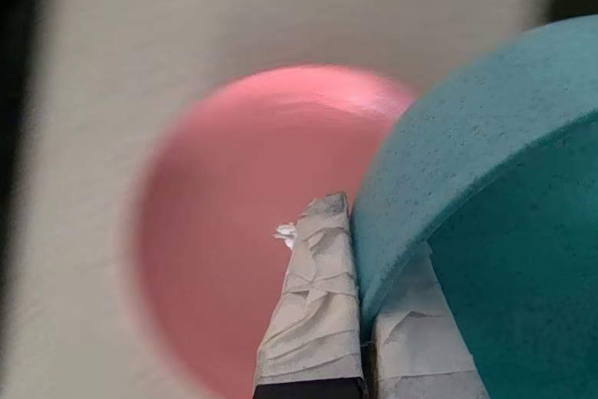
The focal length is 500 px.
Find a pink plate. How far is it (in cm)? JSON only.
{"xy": [271, 145], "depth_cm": 29.3}
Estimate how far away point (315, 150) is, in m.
0.294
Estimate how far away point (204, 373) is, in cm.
29.1
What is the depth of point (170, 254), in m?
0.292
